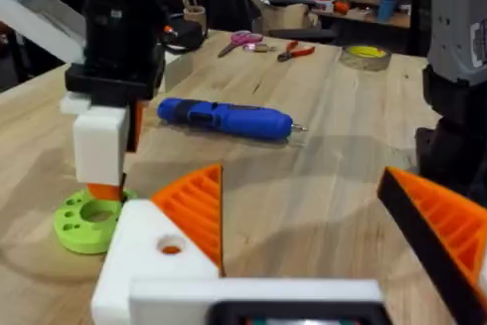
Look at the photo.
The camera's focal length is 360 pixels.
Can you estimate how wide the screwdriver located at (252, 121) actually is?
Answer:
4.4 cm
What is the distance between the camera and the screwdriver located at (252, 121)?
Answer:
51.4 cm
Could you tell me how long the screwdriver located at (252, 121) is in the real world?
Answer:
23.1 cm
